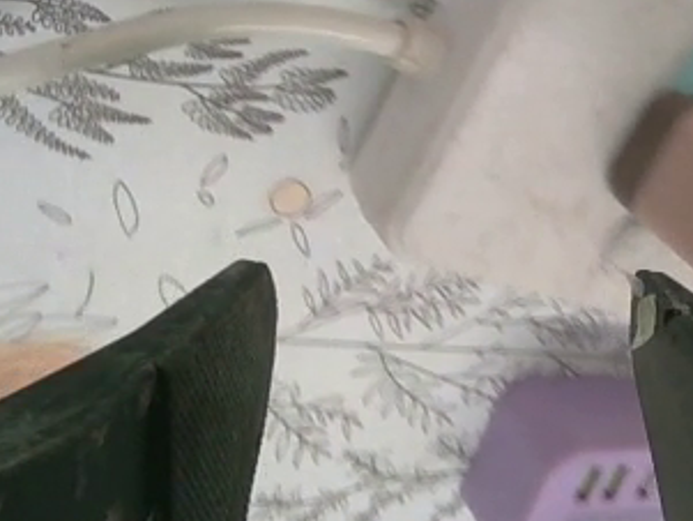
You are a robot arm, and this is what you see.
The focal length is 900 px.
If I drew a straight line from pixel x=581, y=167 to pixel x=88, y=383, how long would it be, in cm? 11.9 centimeters
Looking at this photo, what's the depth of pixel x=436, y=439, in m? 0.262 meters
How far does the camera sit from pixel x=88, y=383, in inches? 3.9 inches
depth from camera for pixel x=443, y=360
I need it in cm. 24.7 centimeters
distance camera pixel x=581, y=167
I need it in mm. 185 millimeters
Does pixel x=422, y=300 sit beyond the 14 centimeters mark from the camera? Yes
